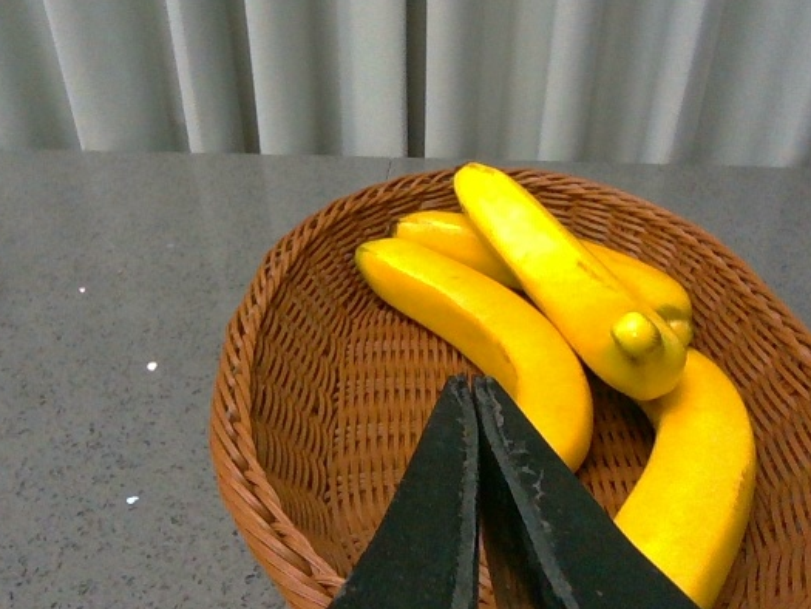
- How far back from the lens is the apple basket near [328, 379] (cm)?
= 32.1
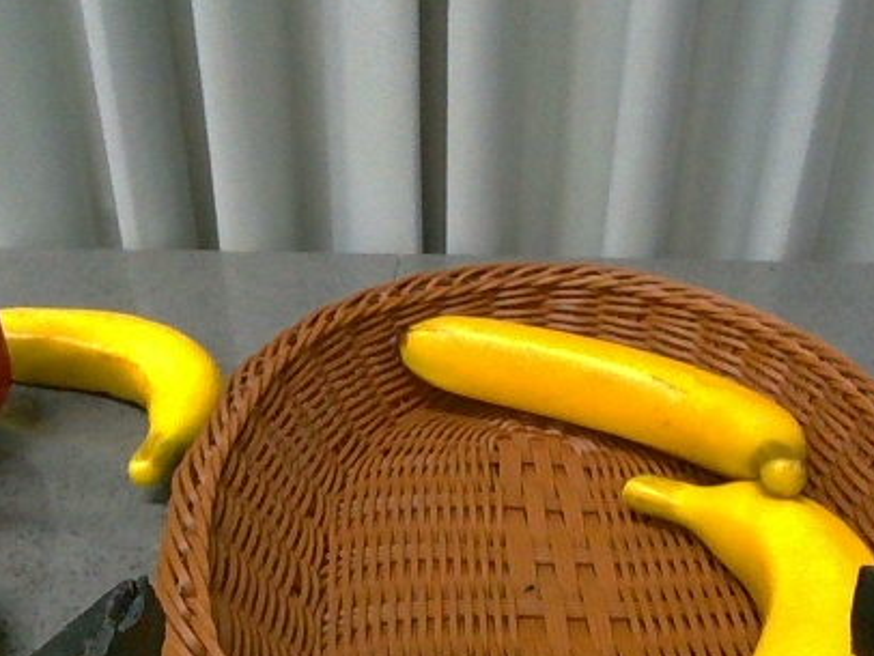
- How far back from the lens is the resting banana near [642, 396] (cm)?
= 35.5
